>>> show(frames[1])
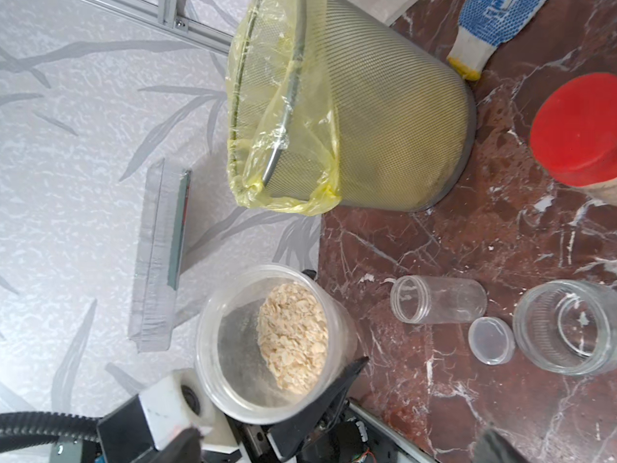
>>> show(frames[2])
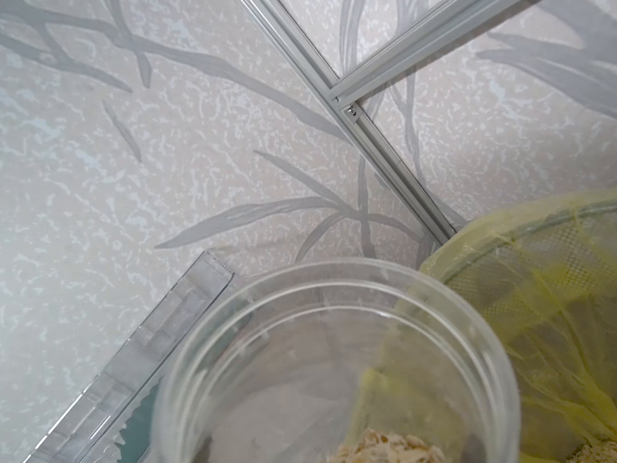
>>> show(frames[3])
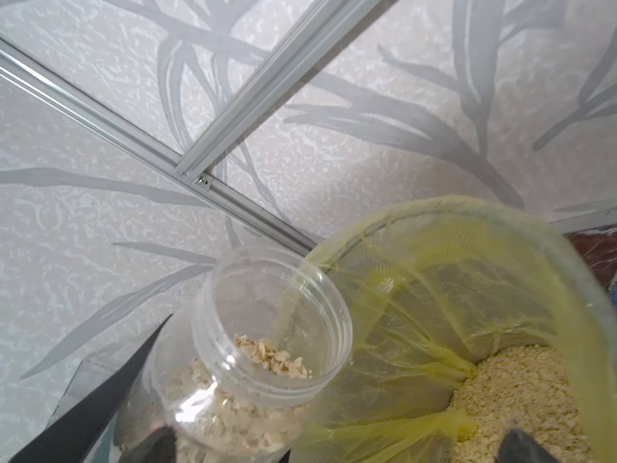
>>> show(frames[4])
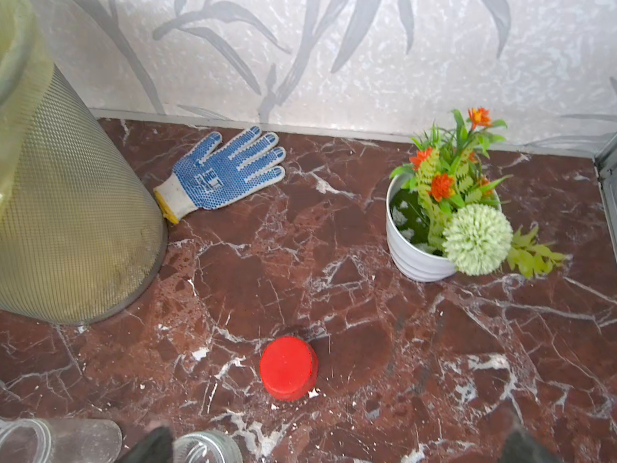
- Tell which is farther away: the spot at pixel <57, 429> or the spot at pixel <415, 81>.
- The spot at pixel <415, 81> is further.
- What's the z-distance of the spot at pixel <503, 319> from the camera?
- The camera is 416 millimetres from the spot at pixel <503, 319>.
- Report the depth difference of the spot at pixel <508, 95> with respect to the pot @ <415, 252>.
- Roughly 142 millimetres farther from the camera.
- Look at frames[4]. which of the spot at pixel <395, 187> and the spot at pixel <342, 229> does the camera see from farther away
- the spot at pixel <342, 229>
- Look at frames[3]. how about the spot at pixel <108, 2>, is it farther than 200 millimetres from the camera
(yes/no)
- Yes
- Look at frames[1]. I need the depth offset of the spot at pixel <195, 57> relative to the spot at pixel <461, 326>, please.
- It's 380 millimetres deeper.
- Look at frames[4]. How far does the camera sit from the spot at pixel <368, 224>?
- It's roughly 504 millimetres from the lens.
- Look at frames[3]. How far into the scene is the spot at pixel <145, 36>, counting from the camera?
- Somewhere near 402 millimetres.
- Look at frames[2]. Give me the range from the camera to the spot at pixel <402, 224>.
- 619 millimetres from the camera.
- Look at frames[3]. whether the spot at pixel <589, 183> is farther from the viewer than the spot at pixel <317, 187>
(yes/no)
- No
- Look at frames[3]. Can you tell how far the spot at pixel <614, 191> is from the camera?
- It's about 378 millimetres away.
